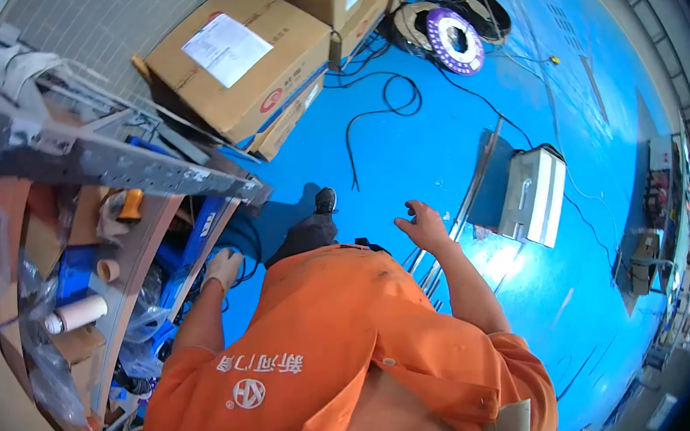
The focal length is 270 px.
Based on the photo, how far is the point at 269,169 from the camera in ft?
4.090

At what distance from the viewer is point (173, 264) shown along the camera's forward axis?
0.813m

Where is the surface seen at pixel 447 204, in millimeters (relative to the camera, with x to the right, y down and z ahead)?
(556, -53, 1364)

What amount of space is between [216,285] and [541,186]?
4.969ft

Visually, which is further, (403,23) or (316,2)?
(403,23)

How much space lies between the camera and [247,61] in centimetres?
70.6

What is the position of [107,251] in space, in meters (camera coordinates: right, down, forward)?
(-0.611, 0.111, 0.482)

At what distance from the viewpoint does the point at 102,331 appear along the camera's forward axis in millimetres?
512

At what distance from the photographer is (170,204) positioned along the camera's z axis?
1.776ft

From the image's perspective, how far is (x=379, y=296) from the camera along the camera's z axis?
0.953 feet

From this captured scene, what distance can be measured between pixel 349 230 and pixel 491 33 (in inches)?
69.19

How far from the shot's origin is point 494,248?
1.431 meters

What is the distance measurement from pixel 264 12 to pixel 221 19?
0.161 meters

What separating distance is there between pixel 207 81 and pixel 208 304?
2.250 feet

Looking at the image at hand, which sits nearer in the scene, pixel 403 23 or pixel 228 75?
pixel 228 75

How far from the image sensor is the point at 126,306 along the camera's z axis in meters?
0.538

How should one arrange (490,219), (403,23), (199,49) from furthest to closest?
(490,219)
(403,23)
(199,49)

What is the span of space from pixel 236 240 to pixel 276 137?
0.524 metres

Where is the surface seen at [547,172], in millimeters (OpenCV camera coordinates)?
(1122, -206, 1137)

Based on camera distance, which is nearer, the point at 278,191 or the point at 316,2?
the point at 316,2

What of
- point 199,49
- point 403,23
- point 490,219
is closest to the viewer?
point 199,49

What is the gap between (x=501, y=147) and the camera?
137.1 cm

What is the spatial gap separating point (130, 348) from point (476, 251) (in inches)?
71.02
